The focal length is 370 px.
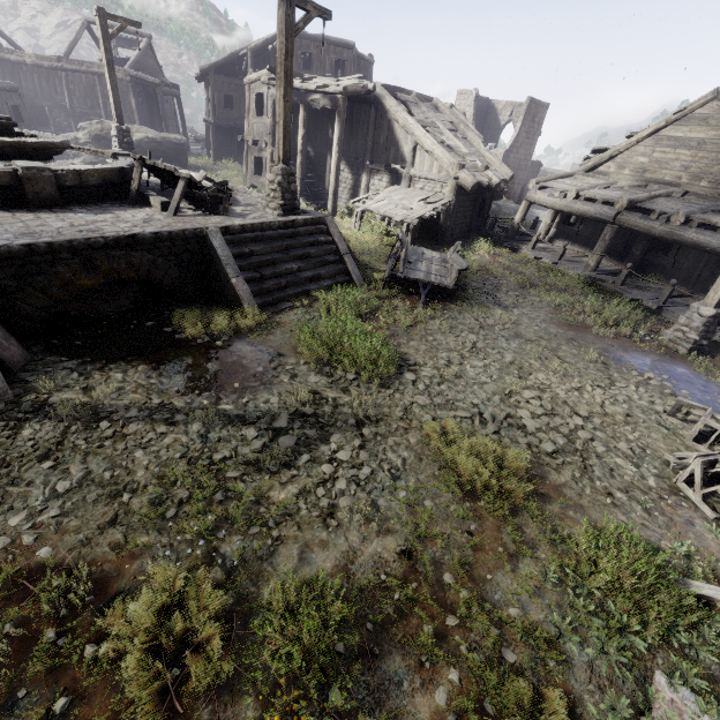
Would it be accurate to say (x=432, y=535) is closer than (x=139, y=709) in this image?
No

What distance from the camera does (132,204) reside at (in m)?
9.10

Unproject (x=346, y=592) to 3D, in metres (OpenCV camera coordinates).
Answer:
(-0.13, 2.28, 3.65)

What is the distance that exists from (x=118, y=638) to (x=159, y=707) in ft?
2.19

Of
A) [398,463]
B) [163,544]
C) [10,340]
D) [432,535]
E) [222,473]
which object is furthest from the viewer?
[10,340]

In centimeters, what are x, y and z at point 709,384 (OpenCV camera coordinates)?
(788, 56, 842)

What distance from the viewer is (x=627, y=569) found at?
157 inches

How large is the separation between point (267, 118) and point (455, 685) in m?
22.2

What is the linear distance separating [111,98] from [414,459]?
709 inches

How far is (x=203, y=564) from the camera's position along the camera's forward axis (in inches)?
144

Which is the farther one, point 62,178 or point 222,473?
point 62,178

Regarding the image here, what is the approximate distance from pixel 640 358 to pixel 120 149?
19.5 m

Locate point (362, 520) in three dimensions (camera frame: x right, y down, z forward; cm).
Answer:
(3, 183, 422)

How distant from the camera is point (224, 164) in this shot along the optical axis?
29.7 m

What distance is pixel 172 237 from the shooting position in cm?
749

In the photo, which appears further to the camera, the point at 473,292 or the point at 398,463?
the point at 473,292

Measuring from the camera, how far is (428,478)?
4.98 meters

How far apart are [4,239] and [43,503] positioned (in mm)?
4861

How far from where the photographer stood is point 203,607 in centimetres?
329

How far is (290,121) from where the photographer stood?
9.38 meters

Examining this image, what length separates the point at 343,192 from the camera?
19502mm

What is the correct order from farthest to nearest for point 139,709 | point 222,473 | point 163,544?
point 222,473 > point 163,544 > point 139,709

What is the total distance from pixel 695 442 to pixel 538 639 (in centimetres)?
528
